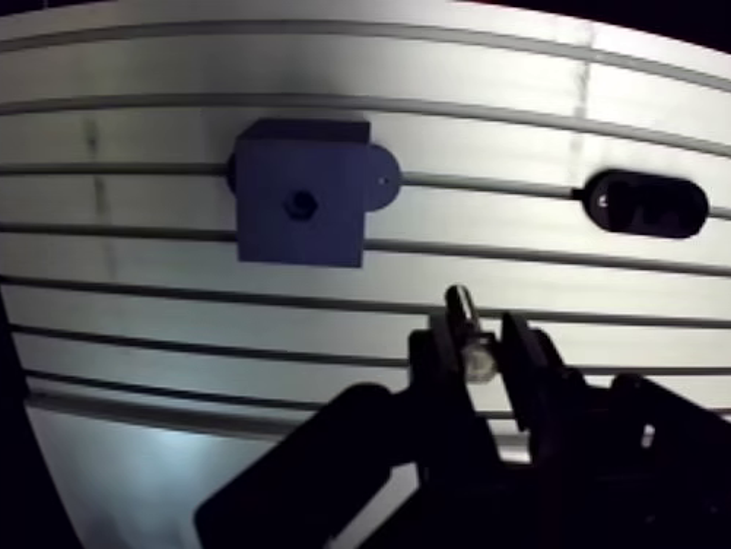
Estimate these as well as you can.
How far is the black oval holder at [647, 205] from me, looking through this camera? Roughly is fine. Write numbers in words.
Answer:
thirty-six centimetres
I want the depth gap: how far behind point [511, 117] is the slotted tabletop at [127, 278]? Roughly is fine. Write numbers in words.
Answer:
six centimetres
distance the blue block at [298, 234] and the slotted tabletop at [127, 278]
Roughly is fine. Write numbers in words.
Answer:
eighteen centimetres
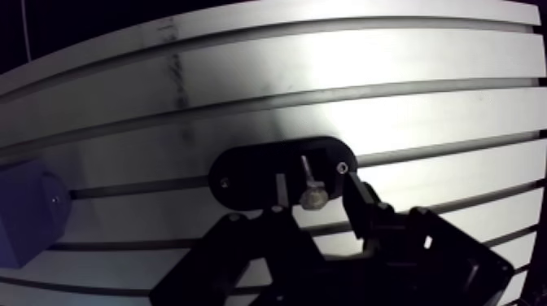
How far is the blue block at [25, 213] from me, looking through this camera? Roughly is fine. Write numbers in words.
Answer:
nineteen centimetres
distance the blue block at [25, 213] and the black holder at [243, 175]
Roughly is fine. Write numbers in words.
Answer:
eighteen centimetres
